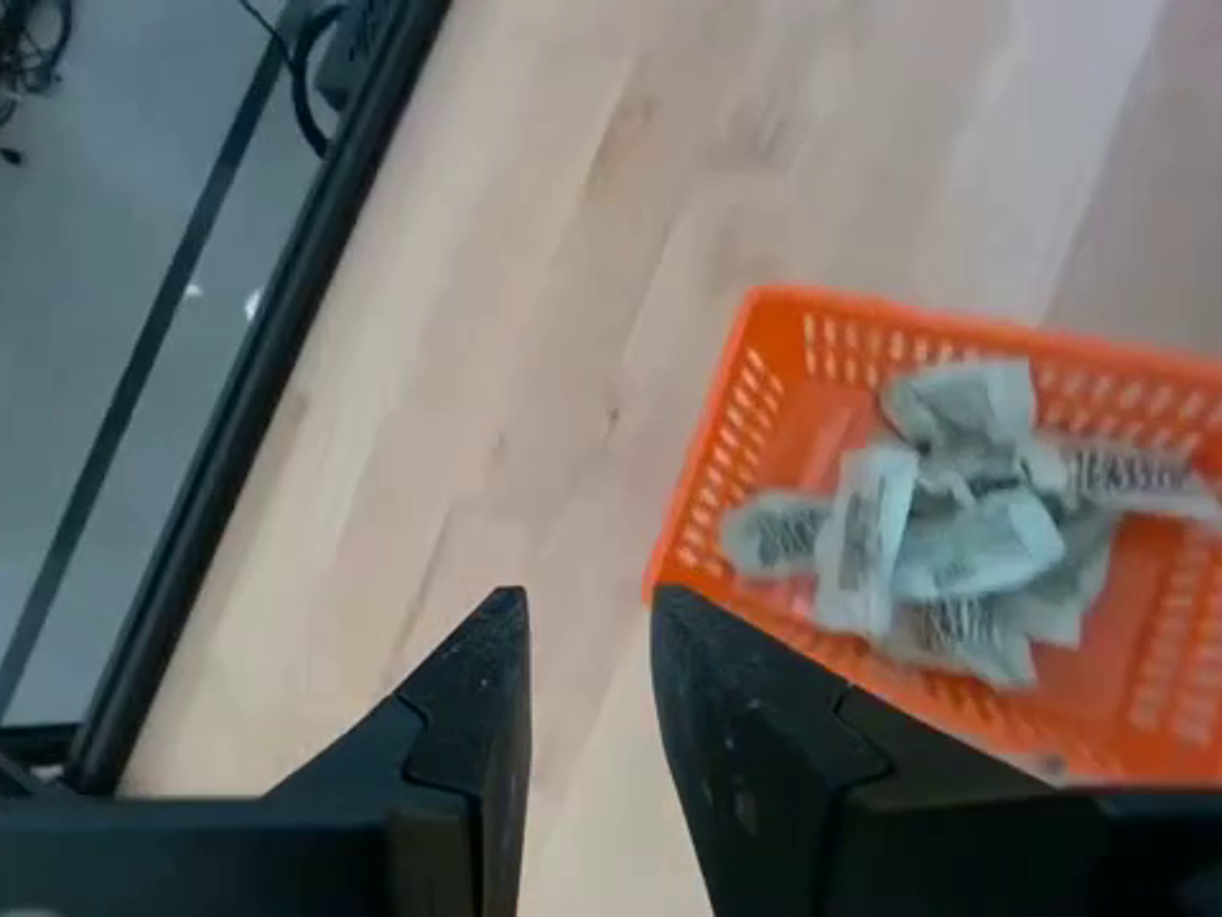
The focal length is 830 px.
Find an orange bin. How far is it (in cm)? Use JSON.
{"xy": [1141, 711], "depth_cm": 23.5}
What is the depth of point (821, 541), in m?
0.283
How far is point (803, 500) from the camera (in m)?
0.291
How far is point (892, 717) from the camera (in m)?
0.069
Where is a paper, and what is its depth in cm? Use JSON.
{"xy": [859, 543], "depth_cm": 26.5}
